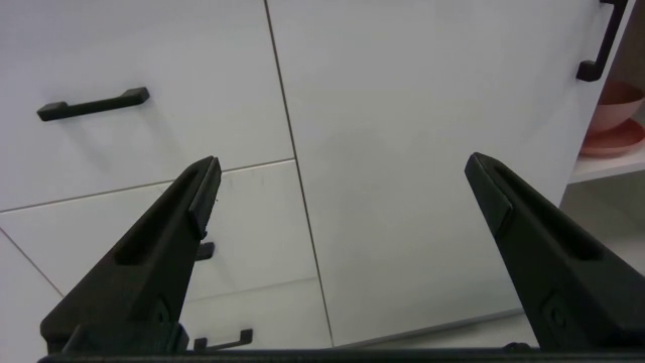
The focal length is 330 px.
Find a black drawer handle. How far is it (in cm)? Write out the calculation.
Position in the image: (93, 104)
Endpoints: (38, 114), (149, 94)
Apparent size = √((149 − 38)² + (114 − 94)²) = 113 px
Physical size ≈ 10.6 cm
Distance from the camera = focal length × physical size ÷ apparent size = 330 × 10.6 ÷ 113 = 31.0 cm
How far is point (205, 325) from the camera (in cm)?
56.0
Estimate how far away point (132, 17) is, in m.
0.30
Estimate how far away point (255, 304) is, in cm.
54.5
